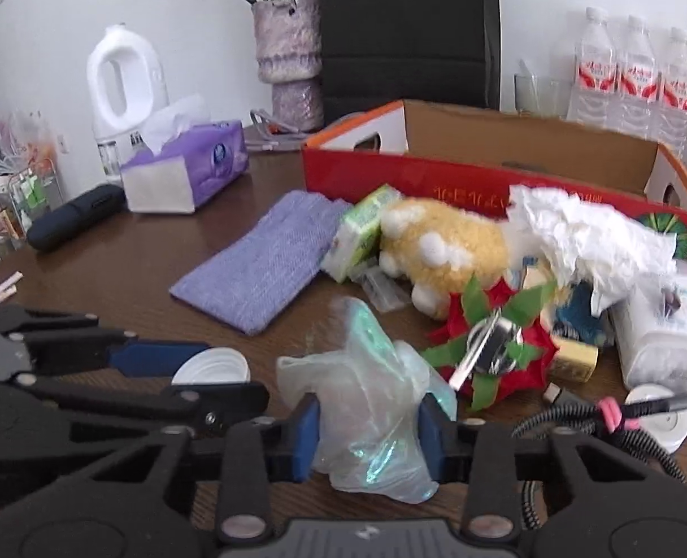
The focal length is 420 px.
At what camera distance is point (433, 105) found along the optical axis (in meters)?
0.481

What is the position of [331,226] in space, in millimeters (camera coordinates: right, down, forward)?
(-9, -40, 317)

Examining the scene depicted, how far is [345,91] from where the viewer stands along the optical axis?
0.588m

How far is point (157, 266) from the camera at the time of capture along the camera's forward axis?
13.45 inches

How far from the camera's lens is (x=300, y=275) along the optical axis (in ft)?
0.927

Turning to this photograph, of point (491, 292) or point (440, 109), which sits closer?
point (491, 292)

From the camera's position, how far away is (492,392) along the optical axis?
0.181 metres

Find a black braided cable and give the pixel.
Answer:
[594,428]

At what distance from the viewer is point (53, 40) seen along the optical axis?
1034 millimetres

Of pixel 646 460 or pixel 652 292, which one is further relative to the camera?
pixel 652 292

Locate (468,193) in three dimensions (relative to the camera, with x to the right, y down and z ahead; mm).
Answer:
(90, -63, 293)

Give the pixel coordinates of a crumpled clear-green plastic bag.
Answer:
(374,405)

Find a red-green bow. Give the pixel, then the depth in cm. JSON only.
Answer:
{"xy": [498, 343], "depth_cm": 18.2}

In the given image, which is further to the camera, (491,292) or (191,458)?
(491,292)

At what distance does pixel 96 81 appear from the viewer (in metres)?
0.433

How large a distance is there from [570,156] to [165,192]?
0.457m

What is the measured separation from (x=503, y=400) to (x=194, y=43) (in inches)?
36.90

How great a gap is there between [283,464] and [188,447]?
0.071 ft

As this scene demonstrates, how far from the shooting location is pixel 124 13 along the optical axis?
845mm

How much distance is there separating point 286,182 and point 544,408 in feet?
1.228
